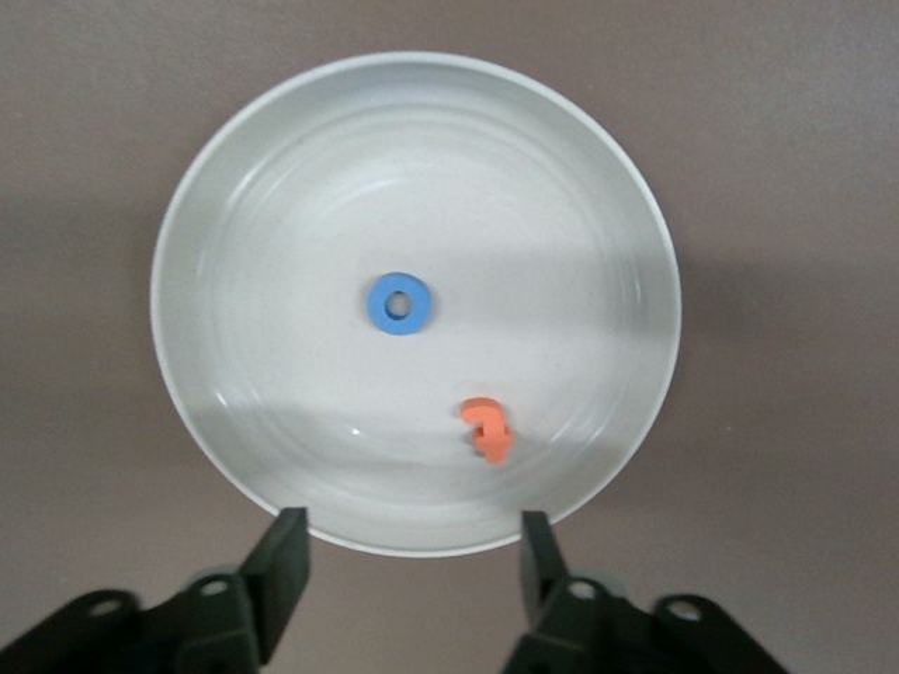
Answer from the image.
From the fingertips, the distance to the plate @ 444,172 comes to 130mm.
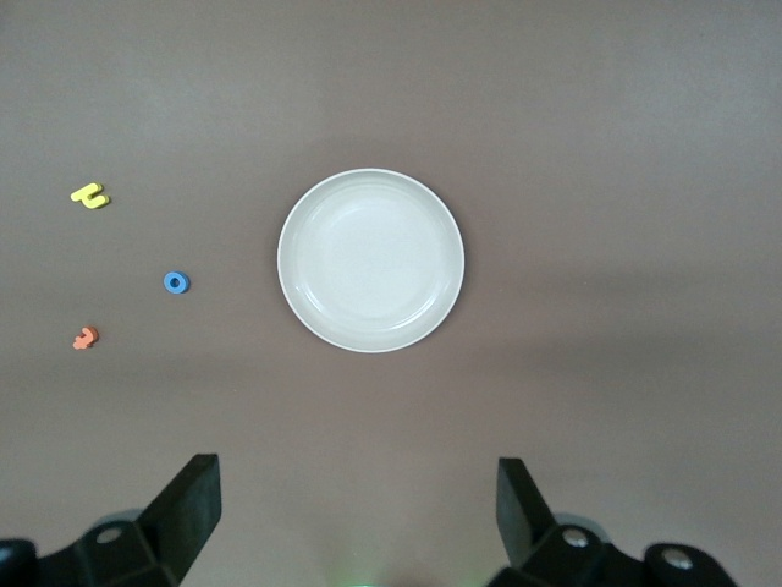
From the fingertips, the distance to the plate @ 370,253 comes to 371mm.
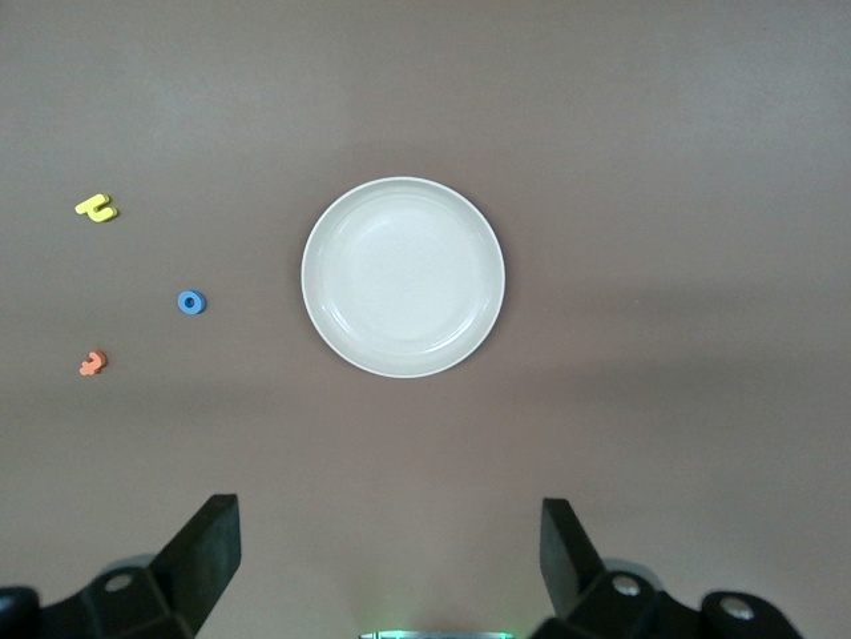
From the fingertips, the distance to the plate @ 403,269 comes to 372mm.
